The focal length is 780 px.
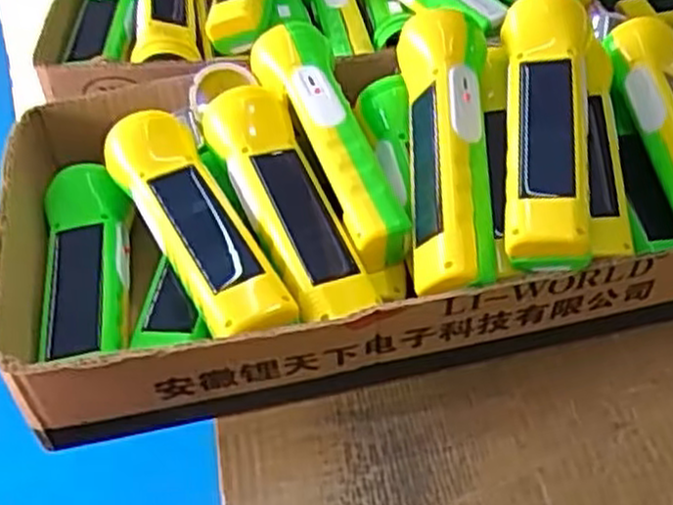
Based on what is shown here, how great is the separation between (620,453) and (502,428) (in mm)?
63

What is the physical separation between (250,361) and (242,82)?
180 mm

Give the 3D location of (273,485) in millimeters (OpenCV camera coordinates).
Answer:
(-32, 120, 403)

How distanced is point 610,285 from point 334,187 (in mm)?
162

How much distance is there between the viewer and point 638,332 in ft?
1.48

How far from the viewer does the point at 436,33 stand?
440 millimetres

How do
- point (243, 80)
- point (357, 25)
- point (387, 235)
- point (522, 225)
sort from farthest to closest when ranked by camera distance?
point (357, 25) > point (243, 80) > point (387, 235) > point (522, 225)

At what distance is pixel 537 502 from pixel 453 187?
166 mm

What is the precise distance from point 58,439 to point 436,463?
0.20 m

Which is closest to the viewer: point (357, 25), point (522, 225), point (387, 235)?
point (522, 225)

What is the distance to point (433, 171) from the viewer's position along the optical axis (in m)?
0.42

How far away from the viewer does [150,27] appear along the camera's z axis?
1.984 ft

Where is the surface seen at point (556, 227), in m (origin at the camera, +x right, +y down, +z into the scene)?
(0.107, -0.012, 0.370)

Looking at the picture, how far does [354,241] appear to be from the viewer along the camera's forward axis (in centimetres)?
42.0

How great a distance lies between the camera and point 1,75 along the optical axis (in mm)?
1625

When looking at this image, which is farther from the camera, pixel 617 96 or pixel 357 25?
pixel 357 25

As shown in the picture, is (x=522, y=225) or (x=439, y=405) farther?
(x=439, y=405)

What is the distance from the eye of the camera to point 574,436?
1.338ft

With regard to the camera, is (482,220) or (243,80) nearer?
(482,220)

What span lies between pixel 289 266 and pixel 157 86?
7.34 inches

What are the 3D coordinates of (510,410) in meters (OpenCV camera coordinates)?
(0.096, 0.087, 0.422)

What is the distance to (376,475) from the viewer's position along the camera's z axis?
0.40 m

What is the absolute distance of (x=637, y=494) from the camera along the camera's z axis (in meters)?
0.38
